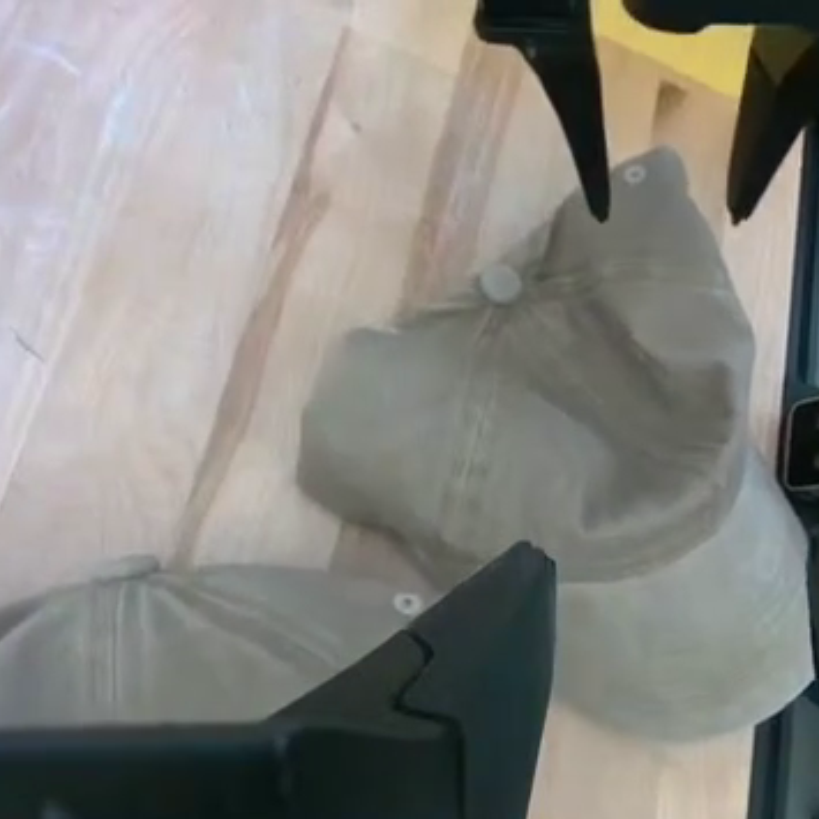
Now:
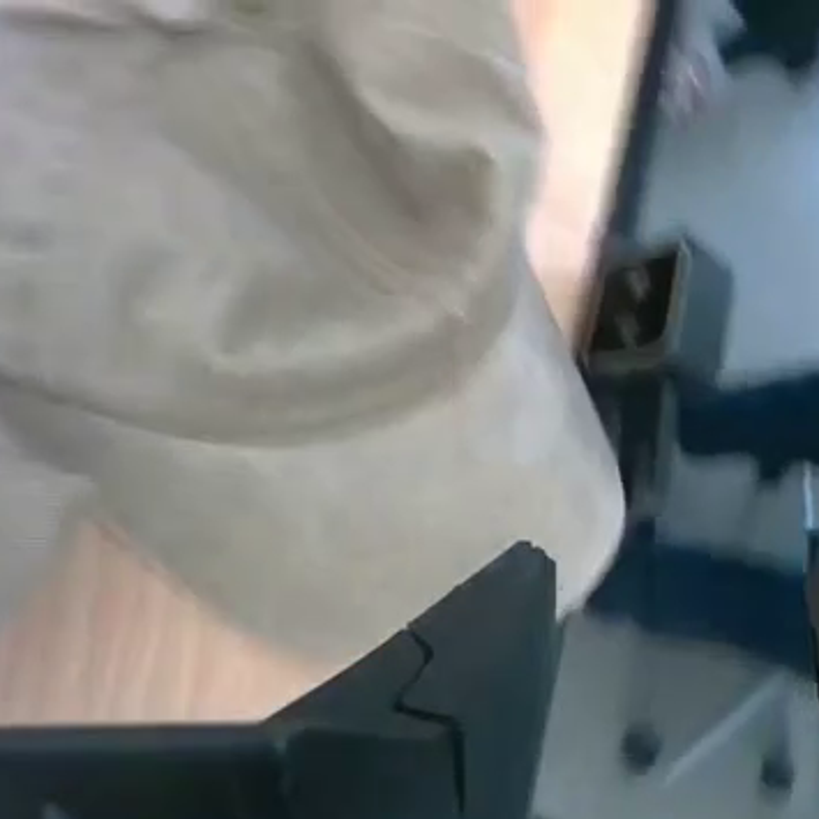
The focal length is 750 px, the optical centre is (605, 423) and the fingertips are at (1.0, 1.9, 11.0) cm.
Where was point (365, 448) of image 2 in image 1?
[659, 576]
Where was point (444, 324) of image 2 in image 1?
[713, 492]
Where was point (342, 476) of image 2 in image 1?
[646, 597]
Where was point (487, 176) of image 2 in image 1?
[728, 380]
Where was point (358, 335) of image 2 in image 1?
[661, 507]
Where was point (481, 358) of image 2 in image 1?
[731, 507]
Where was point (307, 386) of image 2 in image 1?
[631, 542]
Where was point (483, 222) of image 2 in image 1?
[730, 415]
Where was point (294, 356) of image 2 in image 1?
[624, 525]
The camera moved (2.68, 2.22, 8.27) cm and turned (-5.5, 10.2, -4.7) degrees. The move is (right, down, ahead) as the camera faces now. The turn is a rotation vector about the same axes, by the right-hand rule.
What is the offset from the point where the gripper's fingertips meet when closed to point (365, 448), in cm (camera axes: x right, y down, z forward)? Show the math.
In image 1: (659, 576)
Lens distortion: small
With the camera's turn undone = (659, 576) rotated by (5.5, -10.2, 4.7) degrees = (516, 501)
Disparity in x = 516 − 365 = 151 px
Pixels from centre = 516 − 605 = -89 px
Depth = (focal length × move right − pixels from centre × move ahead) ÷ disparity = (750 × 2.68 − (-89) × 8.27) ÷ 151 = (2010 − (-736.03)) ÷ 151 = 2746.03 ÷ 151 = 18.2 cm
Right of the camera = (x − centre x) × depth ÷ focal length = (365 − 605) × 18.2 ÷ 750 = -5.8 cm
Down from the camera = (y − centre y) × depth ÷ focal length = (448 − 423) × 18.2 ÷ 750 = 0.6 cm
Offset = (right, down, depth) − fingertips = (-5.8, 0.6, 18.2) − (1.0, 1.9, 11.0) = (-6.8, -1.3, 7.2) cm
Would closing now pinch that exact spot? no
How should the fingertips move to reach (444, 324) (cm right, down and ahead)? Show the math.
In image 1: (713, 492)
Lens distortion: small
With the camera's turn undone = (713, 492) rotated by (5.5, -10.2, 4.7) degrees = (576, 422)
Disparity in x = 576 − 444 = 132 px
Pixels from centre = 576 − 605 = -29 px
Depth = (focal length × move right − pixels from centre × move ahead) ÷ disparity = (750 × 2.68 − (-29) × 8.27) ÷ 132 = (2010 − (-239.83)) ÷ 132 = 2249.83 ÷ 132 = 17.0 cm
Right of the camera = (x − centre x) × depth ÷ focal length = (444 − 605) × 17.0 ÷ 750 = -3.6 cm
Down from the camera = (y − centre y) × depth ÷ focal length = (324 − 423) × 17.0 ÷ 750 = -2.2 cm
Offset = (right, down, depth) − fingertips = (-3.6, -2.2, 17.0) − (1.0, 1.9, 11.0) = (-4.6, -4.1, 6.0) cm
Would closing now pinch that exact spot? no
